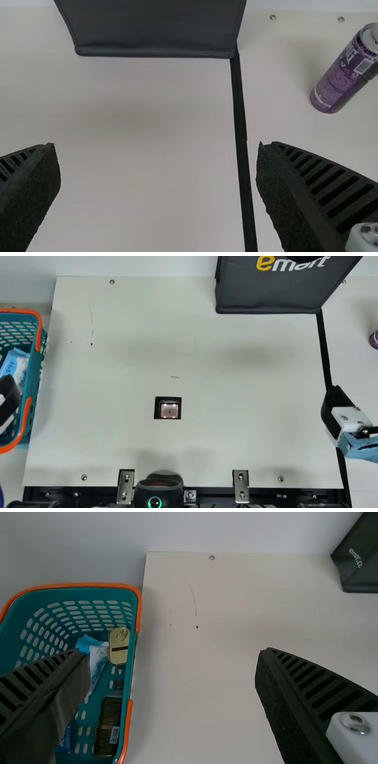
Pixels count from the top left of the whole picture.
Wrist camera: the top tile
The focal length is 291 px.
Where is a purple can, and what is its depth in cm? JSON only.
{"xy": [352, 71], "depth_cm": 39.6}
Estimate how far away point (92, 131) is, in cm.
47.5
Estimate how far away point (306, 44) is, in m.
0.558
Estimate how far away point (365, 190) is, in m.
0.080
